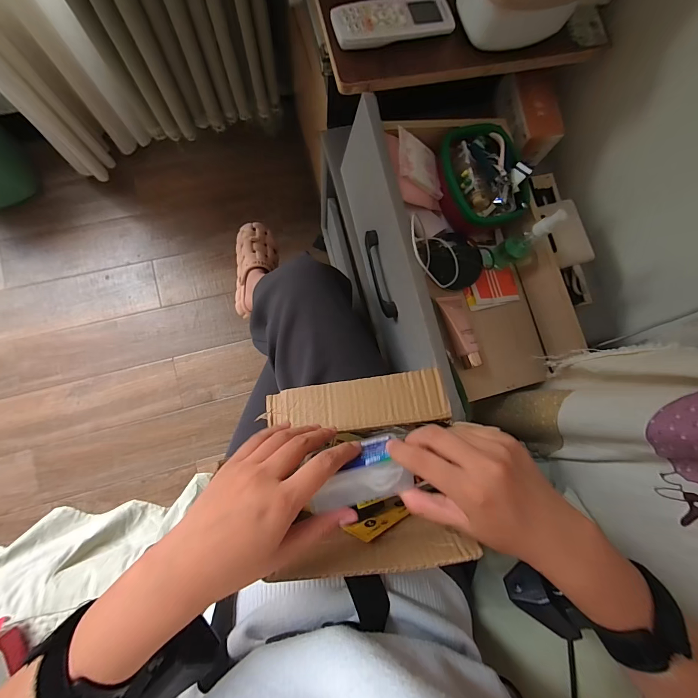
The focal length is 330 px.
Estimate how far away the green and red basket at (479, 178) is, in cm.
52.0
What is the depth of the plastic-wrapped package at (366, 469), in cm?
25.7
